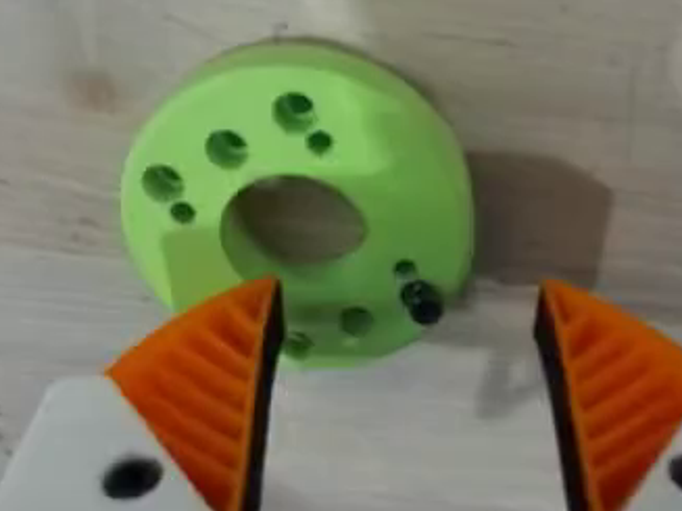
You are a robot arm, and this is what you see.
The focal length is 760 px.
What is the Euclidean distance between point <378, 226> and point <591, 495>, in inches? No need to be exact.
Looks like 3 inches.
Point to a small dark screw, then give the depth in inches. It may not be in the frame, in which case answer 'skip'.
<426, 303>, 6 inches
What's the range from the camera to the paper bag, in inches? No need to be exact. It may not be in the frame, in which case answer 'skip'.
skip
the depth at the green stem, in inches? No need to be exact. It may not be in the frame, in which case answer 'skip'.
skip
